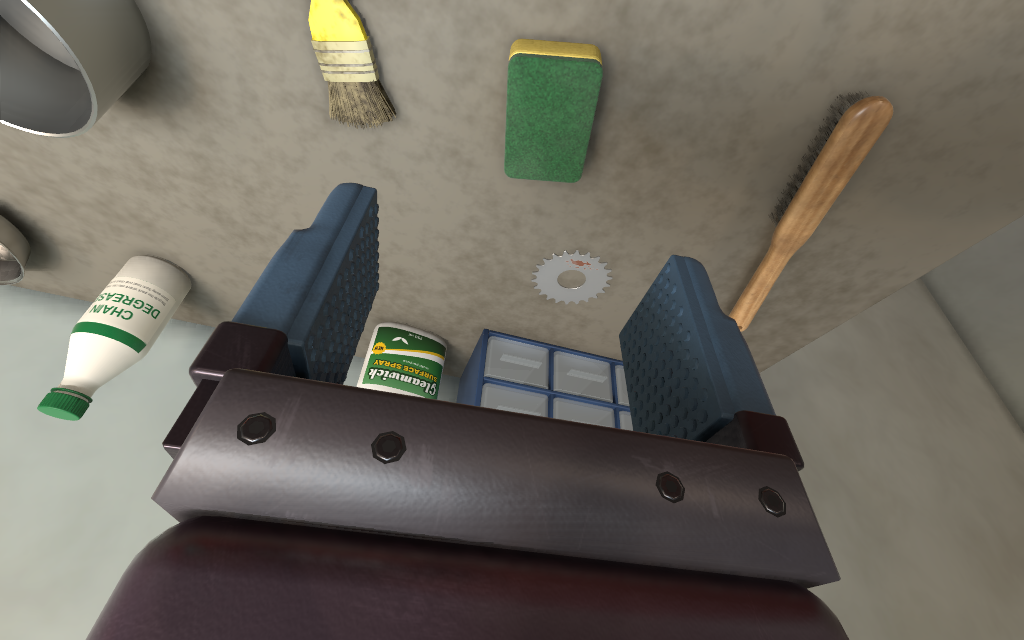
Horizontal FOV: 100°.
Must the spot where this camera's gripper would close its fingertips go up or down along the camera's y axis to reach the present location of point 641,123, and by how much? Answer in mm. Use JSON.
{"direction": "up", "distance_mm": 145}

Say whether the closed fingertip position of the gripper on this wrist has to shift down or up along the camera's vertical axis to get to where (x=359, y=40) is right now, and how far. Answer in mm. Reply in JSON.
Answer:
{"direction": "up", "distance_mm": 182}

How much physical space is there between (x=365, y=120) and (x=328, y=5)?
0.257 ft

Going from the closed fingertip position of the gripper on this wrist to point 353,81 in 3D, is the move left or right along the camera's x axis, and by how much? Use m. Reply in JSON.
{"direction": "left", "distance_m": 0.120}

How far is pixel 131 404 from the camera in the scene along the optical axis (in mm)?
557

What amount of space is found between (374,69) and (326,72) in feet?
0.118

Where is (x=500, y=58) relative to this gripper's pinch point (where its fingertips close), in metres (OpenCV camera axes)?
(-0.010, -0.177, 0.185)

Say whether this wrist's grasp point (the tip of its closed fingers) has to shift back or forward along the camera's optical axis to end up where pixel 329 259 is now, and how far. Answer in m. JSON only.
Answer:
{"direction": "back", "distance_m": 0.040}

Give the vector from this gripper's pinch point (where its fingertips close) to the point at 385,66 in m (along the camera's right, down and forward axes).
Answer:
(-0.097, -0.177, 0.195)

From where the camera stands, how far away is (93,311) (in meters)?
0.463

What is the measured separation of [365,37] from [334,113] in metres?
0.067

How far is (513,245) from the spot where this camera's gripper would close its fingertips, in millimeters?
342

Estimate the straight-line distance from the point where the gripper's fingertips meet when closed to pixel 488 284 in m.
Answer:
0.393

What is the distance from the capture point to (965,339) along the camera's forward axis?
131.6 cm

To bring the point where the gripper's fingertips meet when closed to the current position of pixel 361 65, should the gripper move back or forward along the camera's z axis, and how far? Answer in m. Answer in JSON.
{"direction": "forward", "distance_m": 0.183}

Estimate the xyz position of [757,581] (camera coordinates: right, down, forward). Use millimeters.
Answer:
(36, 38, 63)

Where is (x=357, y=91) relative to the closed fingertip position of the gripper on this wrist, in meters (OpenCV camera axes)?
(-0.120, -0.161, 0.199)

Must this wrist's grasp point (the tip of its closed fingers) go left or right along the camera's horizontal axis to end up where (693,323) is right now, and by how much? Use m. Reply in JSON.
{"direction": "right", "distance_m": 0.043}

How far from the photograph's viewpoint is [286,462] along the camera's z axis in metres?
0.057

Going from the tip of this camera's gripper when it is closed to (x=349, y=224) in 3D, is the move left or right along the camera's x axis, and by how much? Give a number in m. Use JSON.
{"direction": "left", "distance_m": 0.039}
